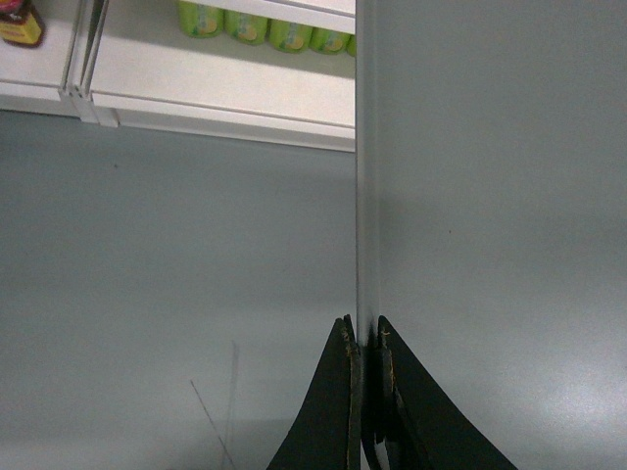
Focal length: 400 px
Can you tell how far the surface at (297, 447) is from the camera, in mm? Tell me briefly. The distance from the camera to the surface at (297, 447) is 61 mm.
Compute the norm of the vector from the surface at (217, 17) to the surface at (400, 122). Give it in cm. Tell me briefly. The surface at (400, 122) lies at a distance from the surface at (217, 17) of about 94.6 cm.
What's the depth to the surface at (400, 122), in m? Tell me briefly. The surface at (400, 122) has a depth from the camera of 0.122 m.
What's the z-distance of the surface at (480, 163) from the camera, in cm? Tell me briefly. The z-distance from the camera to the surface at (480, 163) is 12.1 cm.
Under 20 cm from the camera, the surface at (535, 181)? Yes
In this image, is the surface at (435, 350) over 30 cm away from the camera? No
